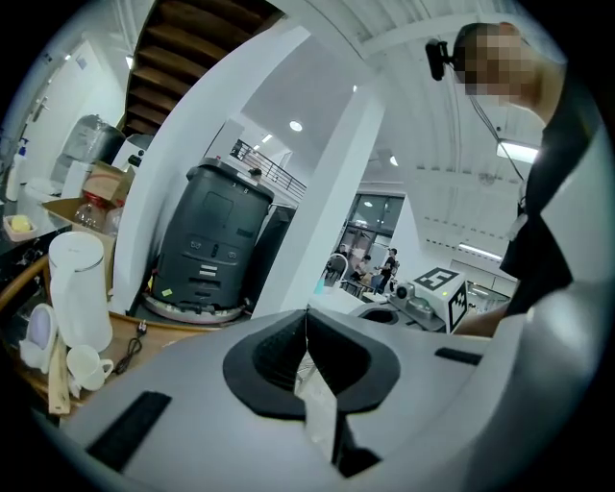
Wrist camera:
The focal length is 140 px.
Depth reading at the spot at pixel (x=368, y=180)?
Maybe 624 cm.

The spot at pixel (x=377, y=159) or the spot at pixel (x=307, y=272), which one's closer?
The spot at pixel (x=307, y=272), it seems.

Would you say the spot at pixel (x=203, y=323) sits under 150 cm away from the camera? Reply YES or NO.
YES

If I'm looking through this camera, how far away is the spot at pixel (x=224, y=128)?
147 cm.

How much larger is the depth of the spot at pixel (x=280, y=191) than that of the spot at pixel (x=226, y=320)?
Approximately 523 cm.

